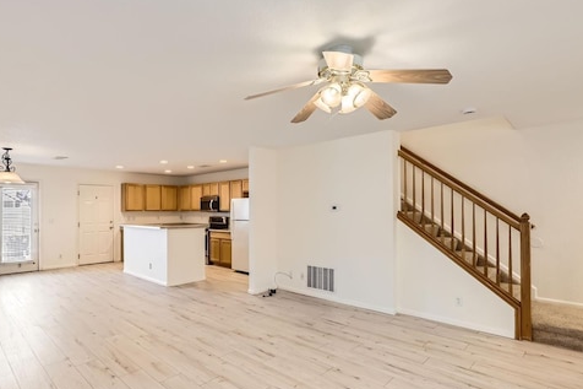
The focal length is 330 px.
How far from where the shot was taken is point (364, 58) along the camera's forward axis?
2.25 m

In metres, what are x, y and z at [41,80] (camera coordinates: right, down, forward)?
(-1.97, -0.89, 2.49)

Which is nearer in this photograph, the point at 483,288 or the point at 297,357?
the point at 297,357

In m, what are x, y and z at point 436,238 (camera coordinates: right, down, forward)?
(1.85, 0.58, 4.28)

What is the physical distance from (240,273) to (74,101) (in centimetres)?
491

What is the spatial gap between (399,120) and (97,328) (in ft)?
14.2

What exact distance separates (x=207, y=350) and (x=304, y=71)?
2739mm

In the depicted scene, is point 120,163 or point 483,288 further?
point 120,163

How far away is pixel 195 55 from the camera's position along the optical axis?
2.17 m

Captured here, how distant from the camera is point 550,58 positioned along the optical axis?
2.37m

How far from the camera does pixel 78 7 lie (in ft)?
5.26

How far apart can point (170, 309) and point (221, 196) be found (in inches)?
157

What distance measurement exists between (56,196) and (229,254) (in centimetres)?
424

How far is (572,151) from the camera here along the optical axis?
434 cm

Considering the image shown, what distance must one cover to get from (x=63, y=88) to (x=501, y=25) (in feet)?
10.5

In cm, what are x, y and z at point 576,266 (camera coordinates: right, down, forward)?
(359, 93, 431)

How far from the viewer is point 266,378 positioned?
8.79 feet

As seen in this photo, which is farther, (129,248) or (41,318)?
(129,248)

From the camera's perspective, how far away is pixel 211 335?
356 centimetres

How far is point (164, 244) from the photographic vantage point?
19.2 ft

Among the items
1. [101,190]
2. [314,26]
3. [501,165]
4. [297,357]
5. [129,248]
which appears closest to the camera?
[314,26]

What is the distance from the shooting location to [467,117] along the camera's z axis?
379 cm

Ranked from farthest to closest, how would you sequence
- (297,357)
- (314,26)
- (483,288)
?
(483,288), (297,357), (314,26)
